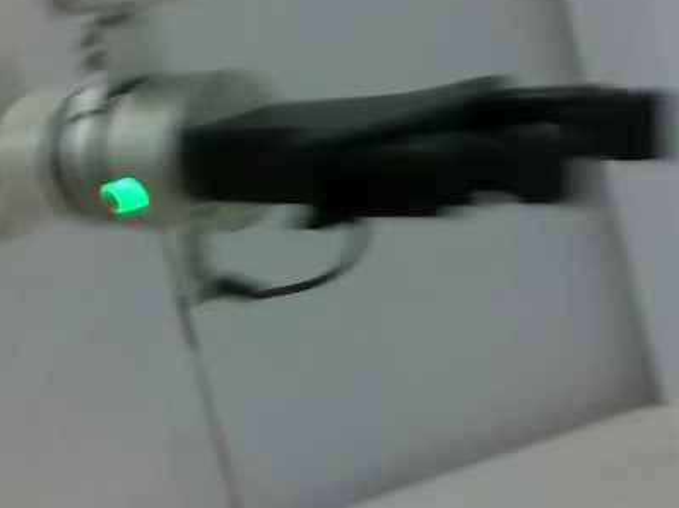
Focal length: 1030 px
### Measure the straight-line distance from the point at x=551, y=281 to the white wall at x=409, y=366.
5.6 inches

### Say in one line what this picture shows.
It's a blurry view of a robot arm's end with a gripper attached, in front of pale, plain surfaces.

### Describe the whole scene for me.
A silvery robot arm end with a glowing green light carries a black gripper that reaches across the upper part of the frame. A dark cable loops below it, and the background is plain pale grey-white surfaces. The image is tilted and quite blurry.

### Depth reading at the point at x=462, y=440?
34.8 inches

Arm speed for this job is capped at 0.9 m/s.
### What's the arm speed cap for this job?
The arm speed cap is 0.9 m/s.

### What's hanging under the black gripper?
A dark looping cable is under the gripper.

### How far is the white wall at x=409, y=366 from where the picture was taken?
34.1 inches

